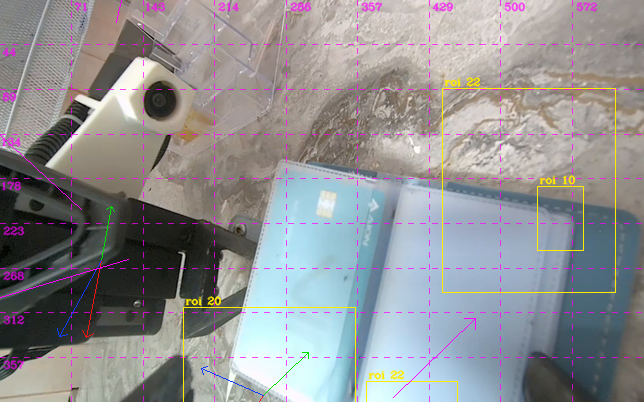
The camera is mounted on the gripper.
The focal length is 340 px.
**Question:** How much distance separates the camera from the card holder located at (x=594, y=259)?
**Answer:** 0.086 m.

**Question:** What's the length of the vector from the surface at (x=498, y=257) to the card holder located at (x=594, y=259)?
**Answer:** 0.024 m.

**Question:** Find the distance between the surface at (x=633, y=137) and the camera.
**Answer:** 0.087 m.

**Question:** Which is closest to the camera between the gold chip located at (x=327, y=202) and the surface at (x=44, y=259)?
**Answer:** The surface at (x=44, y=259).

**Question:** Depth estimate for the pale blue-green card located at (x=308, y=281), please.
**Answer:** 0.159 m.

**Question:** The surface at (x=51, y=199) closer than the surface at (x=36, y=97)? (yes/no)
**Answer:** Yes.

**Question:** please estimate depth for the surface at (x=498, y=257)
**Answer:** 0.100 m.

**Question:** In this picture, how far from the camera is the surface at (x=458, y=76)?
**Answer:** 0.138 m.

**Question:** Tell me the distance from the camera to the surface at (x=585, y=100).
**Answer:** 0.099 m.

